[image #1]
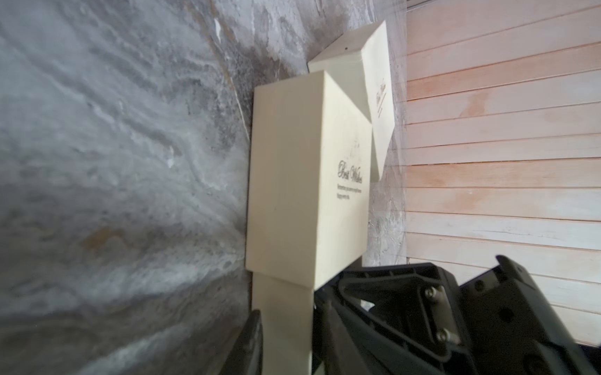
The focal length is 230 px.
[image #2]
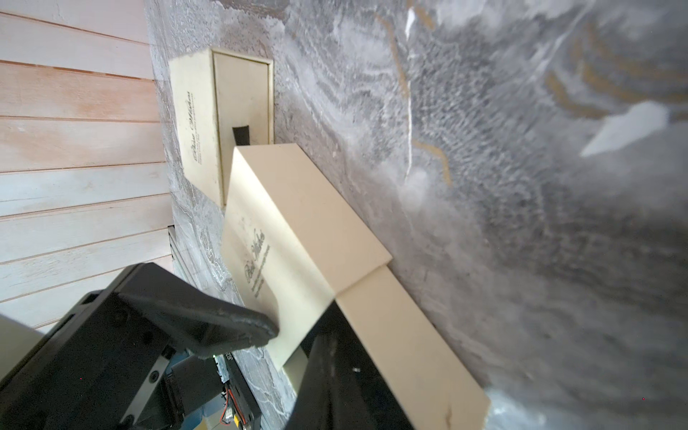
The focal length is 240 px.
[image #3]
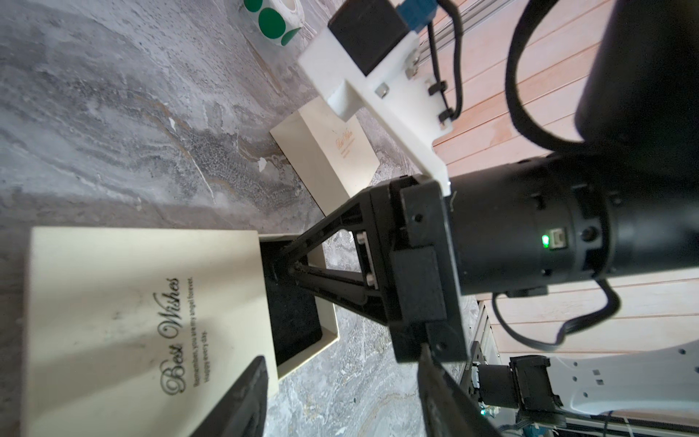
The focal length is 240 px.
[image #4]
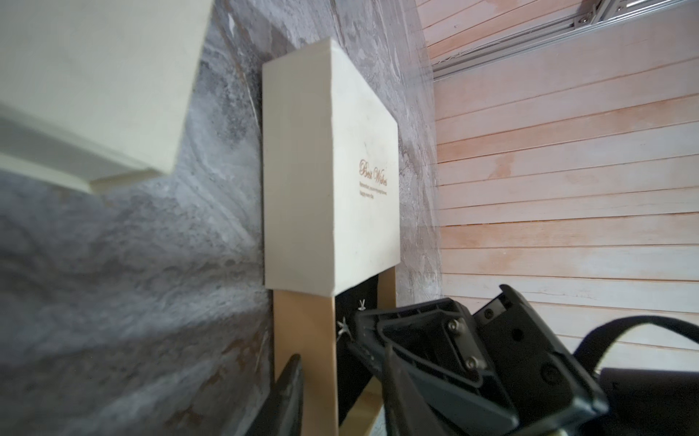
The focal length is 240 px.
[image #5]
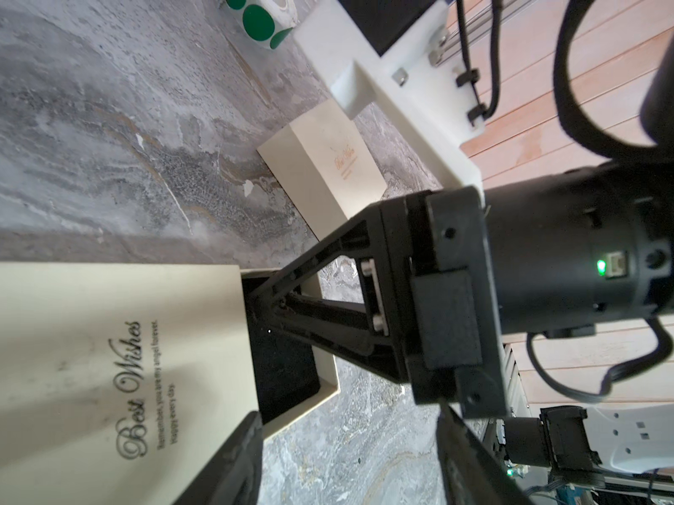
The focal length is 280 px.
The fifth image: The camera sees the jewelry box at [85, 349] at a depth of 3.4 inches.
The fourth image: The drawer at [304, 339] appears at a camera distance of 3.8 inches.
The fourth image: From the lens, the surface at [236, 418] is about 3.6 inches away.
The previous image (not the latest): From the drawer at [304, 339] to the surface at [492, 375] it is 3.9 inches.
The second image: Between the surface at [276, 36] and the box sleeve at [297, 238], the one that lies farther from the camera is the surface at [276, 36].
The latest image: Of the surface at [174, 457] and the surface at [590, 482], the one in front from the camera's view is the surface at [174, 457].
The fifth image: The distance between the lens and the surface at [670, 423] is 11.1 inches.
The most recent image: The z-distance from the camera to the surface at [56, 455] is 3.0 inches.
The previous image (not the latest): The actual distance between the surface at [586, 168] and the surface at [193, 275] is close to 33.2 inches.
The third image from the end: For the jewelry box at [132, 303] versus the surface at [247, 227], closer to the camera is the jewelry box at [132, 303].
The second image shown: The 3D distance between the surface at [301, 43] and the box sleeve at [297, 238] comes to 3.6 inches.
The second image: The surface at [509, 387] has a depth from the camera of 3.1 inches.
